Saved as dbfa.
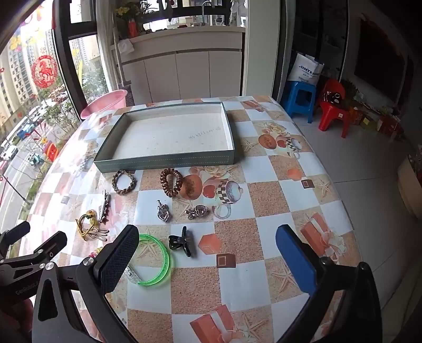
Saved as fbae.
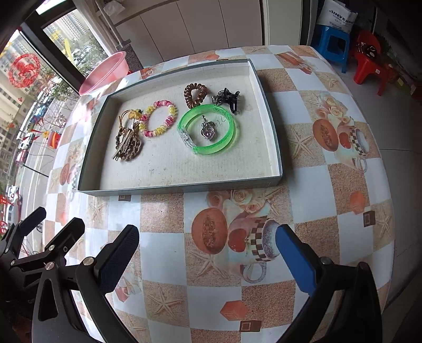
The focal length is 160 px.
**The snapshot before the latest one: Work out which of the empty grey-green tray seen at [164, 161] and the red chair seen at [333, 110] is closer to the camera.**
empty grey-green tray

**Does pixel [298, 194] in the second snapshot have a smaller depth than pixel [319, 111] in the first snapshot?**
Yes.

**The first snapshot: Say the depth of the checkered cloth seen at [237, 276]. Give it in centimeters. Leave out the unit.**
18.2

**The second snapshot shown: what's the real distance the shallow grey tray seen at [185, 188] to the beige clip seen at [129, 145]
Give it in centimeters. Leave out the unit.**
13.2

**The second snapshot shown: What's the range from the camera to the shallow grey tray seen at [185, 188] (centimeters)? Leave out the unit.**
17.7

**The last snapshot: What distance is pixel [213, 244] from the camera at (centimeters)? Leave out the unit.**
17.3

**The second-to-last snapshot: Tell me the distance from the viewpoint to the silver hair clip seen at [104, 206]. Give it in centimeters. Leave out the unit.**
24.7

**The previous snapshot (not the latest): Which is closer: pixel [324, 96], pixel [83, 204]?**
pixel [83, 204]

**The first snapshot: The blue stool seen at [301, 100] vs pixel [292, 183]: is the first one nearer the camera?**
No.

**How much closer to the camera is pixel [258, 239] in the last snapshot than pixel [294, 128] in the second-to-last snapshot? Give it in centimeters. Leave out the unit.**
21.6

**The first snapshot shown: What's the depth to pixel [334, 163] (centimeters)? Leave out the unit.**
108.1

